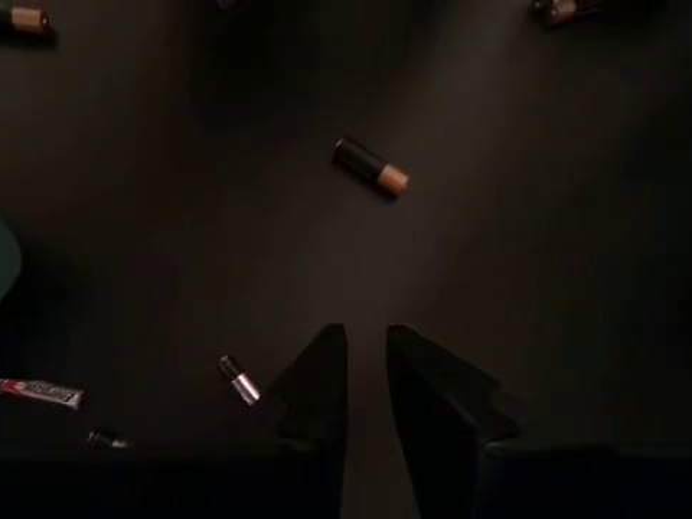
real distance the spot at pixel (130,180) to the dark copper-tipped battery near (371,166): 14.5 cm
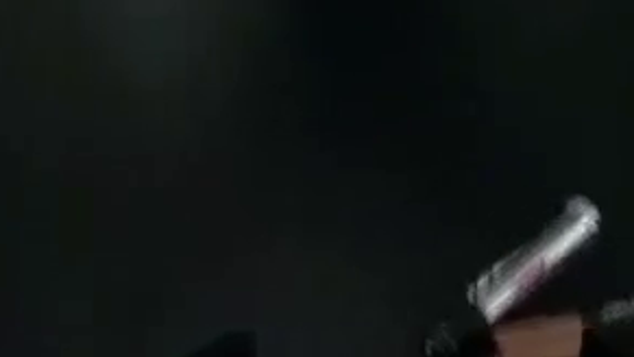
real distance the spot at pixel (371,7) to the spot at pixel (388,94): 2.9 cm
